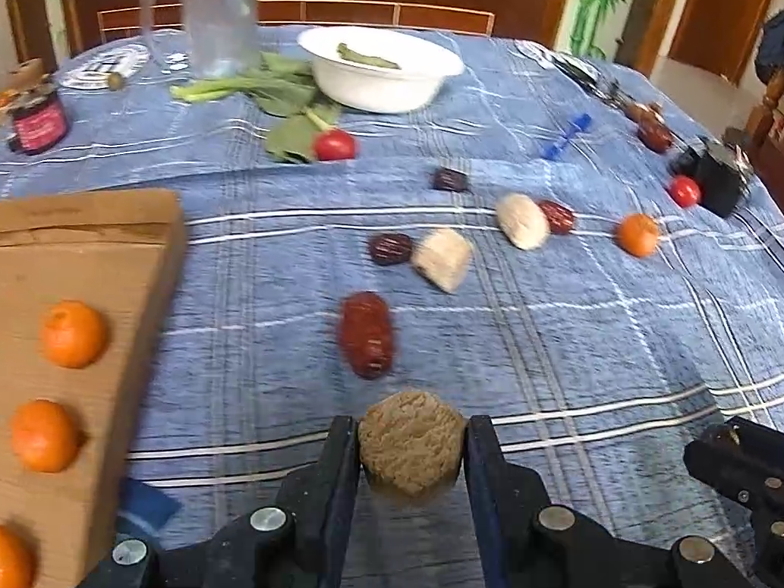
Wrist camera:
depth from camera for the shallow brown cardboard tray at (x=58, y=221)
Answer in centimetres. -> approximately 24.0 cm
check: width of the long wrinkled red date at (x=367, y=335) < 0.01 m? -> nope
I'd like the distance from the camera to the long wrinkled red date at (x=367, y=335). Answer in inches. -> approximately 8.7 in
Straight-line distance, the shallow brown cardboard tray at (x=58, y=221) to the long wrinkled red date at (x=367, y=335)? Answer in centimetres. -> approximately 22.5 cm
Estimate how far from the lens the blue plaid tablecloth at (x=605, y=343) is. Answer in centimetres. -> approximately 25.7 cm
